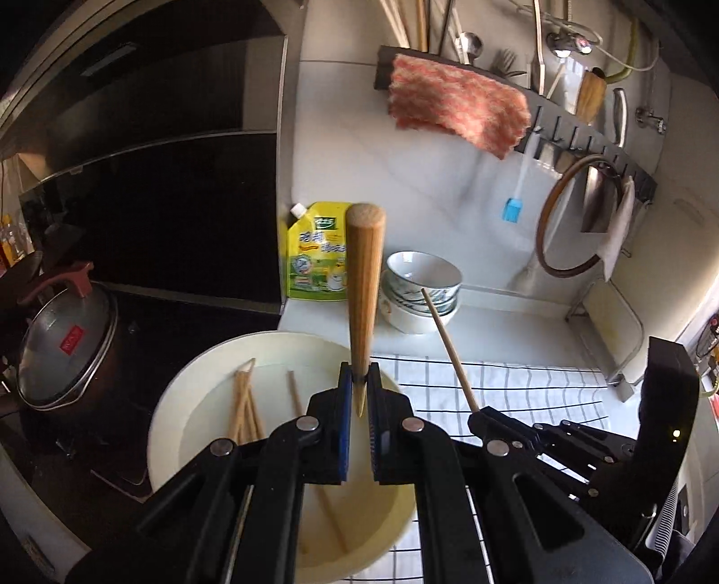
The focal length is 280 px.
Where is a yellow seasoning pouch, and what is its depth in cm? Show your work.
Location: (315, 240)
Edge pixels: (315, 300), (320, 201)
Size in the image = sqrt((320 - 315)^2 + (300 - 201)^2) = 99 px
Physical size ≈ 17.3 cm
Depth = focal length * physical size / size in the image = 280 * 17.3 / 99 = 48.9 cm
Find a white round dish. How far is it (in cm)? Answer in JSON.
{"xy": [193, 412], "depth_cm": 27.8}
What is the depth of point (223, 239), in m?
0.377
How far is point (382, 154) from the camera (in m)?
0.372
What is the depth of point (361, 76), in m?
0.290
